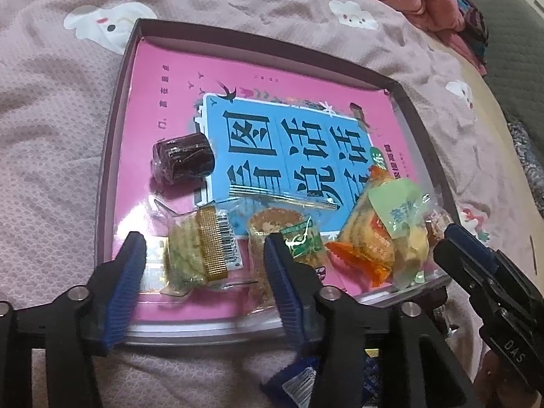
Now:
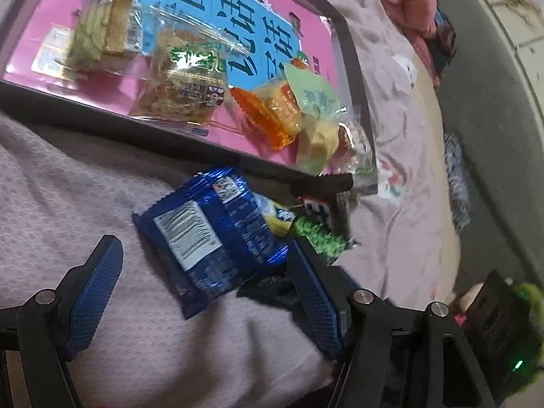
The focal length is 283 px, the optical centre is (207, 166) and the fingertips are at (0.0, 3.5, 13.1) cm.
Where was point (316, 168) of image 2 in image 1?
[412, 276]
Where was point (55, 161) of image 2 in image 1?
[190, 377]
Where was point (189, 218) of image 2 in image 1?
[312, 384]
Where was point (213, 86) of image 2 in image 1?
[316, 268]
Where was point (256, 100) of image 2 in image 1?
[351, 249]
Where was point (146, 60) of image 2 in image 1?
[242, 245]
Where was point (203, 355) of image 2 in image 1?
out of view
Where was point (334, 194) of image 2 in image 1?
[433, 309]
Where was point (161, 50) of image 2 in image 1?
[256, 238]
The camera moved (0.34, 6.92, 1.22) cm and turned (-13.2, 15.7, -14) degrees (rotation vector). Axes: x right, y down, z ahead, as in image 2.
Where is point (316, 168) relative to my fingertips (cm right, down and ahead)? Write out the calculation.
Match in image 1: (412, 276)
Lens distortion: too large to triangulate
Depth by eye ≈ 20.3 cm
Right of the camera ≈ 8.2 cm
Down from the camera ≈ 0.2 cm
Offset = (right, down, depth) − fingertips = (8.2, 0.2, 20.3) − (0.0, 3.5, 13.1) = (8.2, -3.3, 7.2) cm
Would closing now pinch that exact spot? no
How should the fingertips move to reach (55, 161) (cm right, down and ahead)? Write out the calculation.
Match in image 1: (190, 377)
Lens distortion: too large to triangulate
Depth by eye ≈ 11.2 cm
Right of the camera ≈ -6.7 cm
Down from the camera ≈ -0.2 cm
Offset = (right, down, depth) − fingertips = (-6.7, -0.2, 11.2) − (0.0, 3.5, 13.1) = (-6.7, -3.7, -1.9) cm
Would closing now pinch that exact spot? no
